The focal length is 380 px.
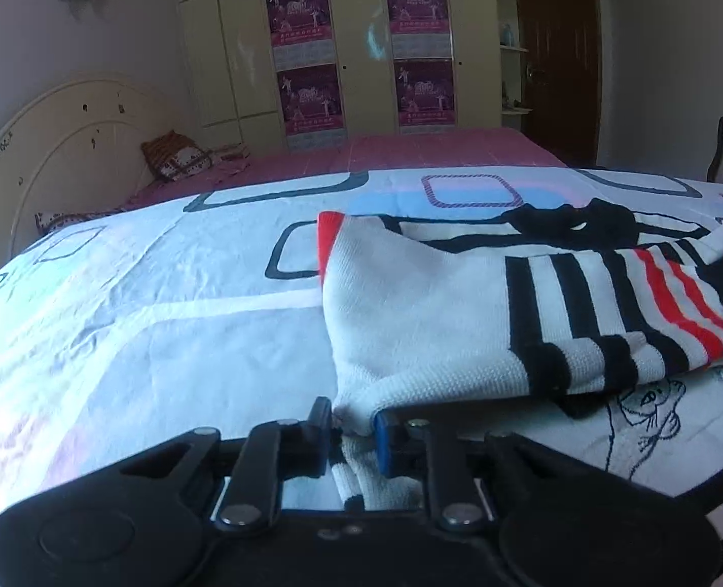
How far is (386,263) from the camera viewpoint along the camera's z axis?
238 millimetres

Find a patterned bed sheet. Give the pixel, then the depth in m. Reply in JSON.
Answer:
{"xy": [134, 302], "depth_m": 0.277}

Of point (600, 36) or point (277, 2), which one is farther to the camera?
point (600, 36)

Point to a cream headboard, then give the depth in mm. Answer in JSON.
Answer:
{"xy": [58, 140], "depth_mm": 931}

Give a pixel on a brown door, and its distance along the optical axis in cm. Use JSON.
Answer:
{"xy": [560, 64], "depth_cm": 239.2}

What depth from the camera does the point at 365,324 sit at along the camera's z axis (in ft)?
0.66

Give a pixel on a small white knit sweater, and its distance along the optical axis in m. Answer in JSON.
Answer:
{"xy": [423, 307], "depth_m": 0.213}

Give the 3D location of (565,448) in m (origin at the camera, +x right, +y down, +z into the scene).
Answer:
(0.089, 0.066, 0.137)

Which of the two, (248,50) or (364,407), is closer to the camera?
(364,407)

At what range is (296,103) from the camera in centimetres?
221.2

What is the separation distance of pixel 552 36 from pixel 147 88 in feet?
9.70

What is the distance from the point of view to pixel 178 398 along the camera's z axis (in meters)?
0.19

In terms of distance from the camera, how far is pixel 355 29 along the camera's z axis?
1949 millimetres

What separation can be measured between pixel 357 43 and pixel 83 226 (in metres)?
2.15

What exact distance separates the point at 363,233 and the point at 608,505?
0.22m

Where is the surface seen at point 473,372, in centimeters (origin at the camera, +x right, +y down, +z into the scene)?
(4.4, 3.0, 14.0)

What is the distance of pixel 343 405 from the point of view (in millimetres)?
149

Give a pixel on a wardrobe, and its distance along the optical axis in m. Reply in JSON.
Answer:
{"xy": [352, 49], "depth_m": 2.026}

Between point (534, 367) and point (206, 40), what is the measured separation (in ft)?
8.73

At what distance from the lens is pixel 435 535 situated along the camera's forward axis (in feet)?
0.17

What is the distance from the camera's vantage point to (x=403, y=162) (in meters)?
1.35

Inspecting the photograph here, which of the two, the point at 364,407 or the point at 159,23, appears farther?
the point at 159,23

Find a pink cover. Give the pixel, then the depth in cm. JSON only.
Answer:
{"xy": [413, 150], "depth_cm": 149.7}
